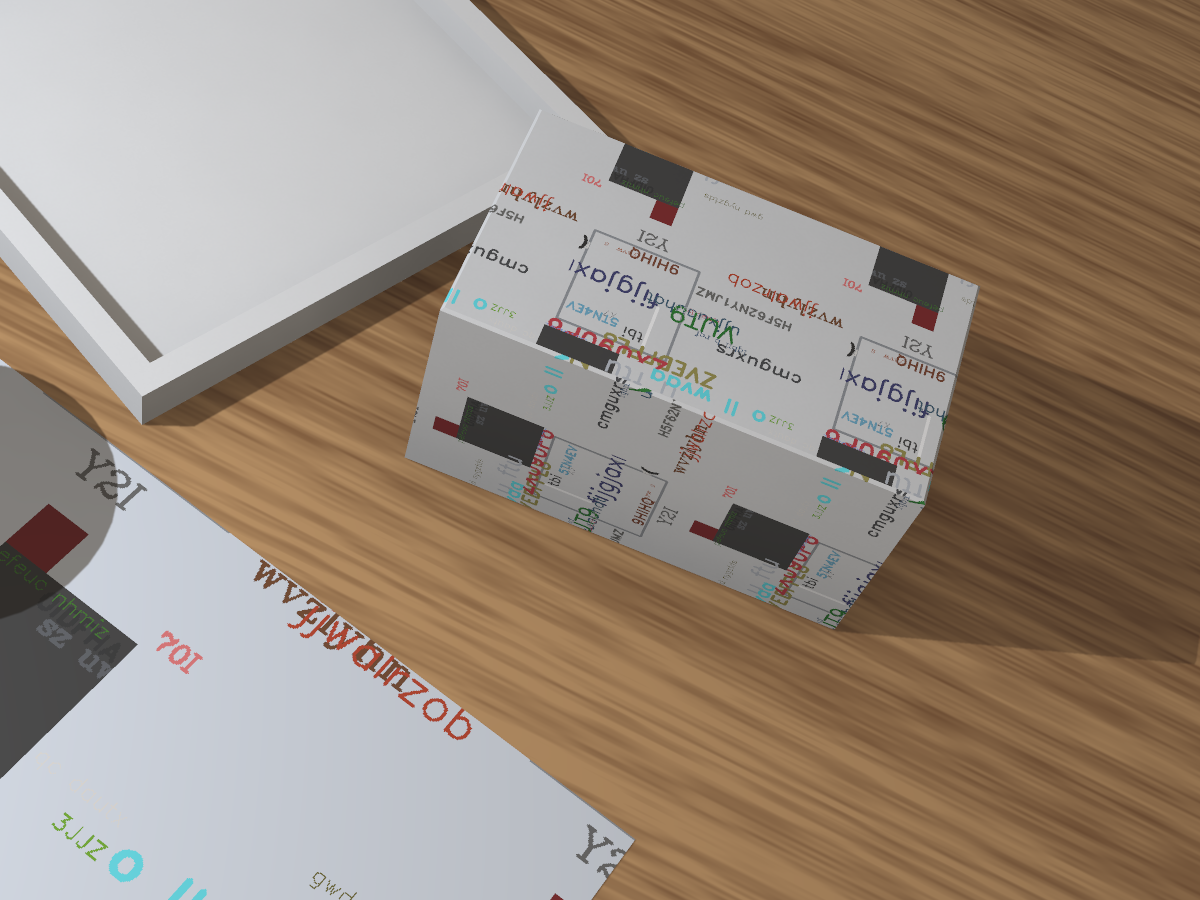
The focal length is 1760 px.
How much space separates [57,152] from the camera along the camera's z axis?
0.507 m

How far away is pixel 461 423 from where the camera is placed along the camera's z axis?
459 millimetres

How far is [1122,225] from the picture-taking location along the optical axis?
0.592 m

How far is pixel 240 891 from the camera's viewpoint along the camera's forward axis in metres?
0.408

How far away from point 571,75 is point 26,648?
0.258 meters

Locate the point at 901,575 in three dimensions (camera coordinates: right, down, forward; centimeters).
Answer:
(8.5, 3.5, 49.6)

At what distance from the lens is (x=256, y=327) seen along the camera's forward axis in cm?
47.6

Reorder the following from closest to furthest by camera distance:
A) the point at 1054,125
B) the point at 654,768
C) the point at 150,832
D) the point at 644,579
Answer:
the point at 150,832
the point at 654,768
the point at 644,579
the point at 1054,125

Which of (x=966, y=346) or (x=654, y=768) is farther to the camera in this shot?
(x=966, y=346)

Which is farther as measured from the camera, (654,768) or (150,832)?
(654,768)

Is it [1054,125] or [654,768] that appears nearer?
[654,768]

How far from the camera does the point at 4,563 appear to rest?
43.8 centimetres

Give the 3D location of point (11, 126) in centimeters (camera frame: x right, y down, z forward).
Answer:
(-17.0, -9.3, 50.8)

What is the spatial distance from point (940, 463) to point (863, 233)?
8.6 centimetres

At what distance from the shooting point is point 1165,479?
0.536 m

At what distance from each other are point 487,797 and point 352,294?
0.150 metres

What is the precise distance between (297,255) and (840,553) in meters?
0.178

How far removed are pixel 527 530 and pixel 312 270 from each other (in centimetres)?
10.0

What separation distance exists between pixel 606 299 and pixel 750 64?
18.9 centimetres

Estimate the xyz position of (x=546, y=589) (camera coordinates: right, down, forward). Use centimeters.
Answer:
(-1.4, 3.7, 46.8)

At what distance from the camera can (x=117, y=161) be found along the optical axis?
1.672 ft

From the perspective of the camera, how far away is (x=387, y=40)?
55.9 centimetres

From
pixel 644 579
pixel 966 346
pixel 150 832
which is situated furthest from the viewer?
pixel 966 346
